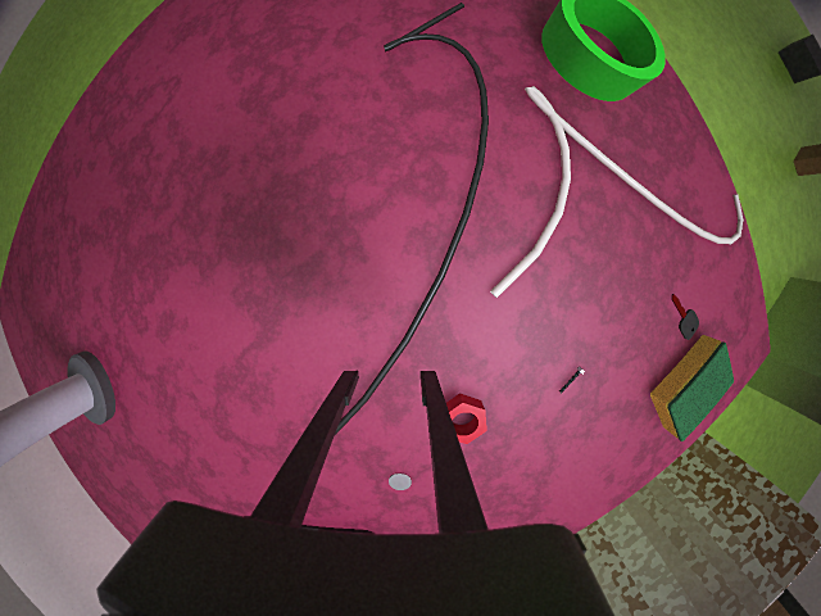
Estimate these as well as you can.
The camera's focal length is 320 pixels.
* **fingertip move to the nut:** Right by 0.06 m; down by 0.07 m; forward by 0.07 m.
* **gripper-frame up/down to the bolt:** Down by 0.04 m.
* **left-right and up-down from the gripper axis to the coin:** Right by 0.00 m; down by 0.14 m.
